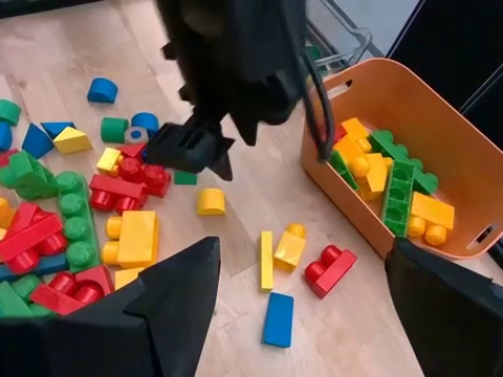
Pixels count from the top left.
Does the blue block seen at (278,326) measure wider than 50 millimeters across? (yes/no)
no
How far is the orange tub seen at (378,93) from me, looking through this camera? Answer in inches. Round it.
20 inches
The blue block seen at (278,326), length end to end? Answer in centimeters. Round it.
6 centimeters
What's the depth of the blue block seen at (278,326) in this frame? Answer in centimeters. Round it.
38 centimeters
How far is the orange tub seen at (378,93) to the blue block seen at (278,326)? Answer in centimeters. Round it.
36 centimeters
